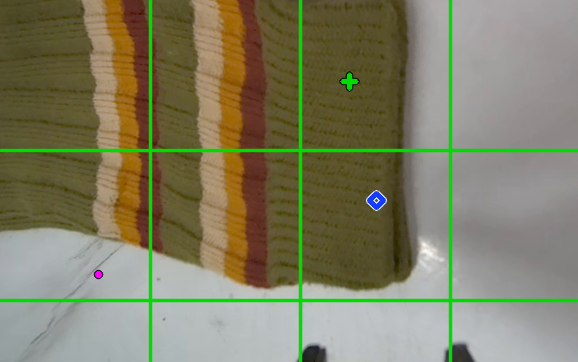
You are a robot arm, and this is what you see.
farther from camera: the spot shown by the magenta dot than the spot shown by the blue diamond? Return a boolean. true
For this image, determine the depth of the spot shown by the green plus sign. The distance from the camera to the spot shown by the green plus sign comes out to 4.6 inches.
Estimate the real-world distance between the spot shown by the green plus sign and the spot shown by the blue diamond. Between the spot shown by the green plus sign and the spot shown by the blue diamond, the distance is 1.2 inches.
